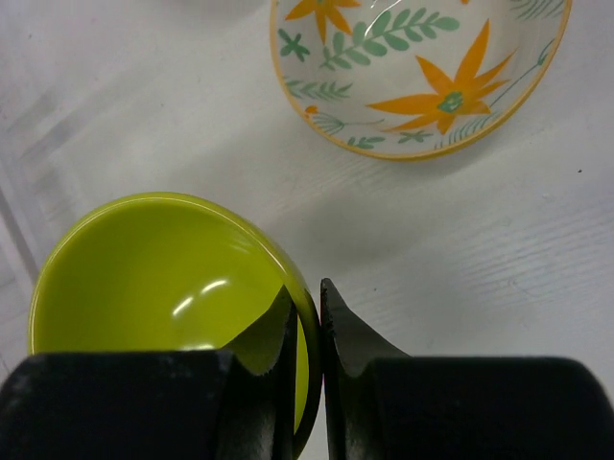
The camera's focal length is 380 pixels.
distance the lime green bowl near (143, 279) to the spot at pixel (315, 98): 0.114 m
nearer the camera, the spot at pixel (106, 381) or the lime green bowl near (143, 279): The spot at pixel (106, 381)
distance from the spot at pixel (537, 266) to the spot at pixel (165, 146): 0.257 m
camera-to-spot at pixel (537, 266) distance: 0.210 m
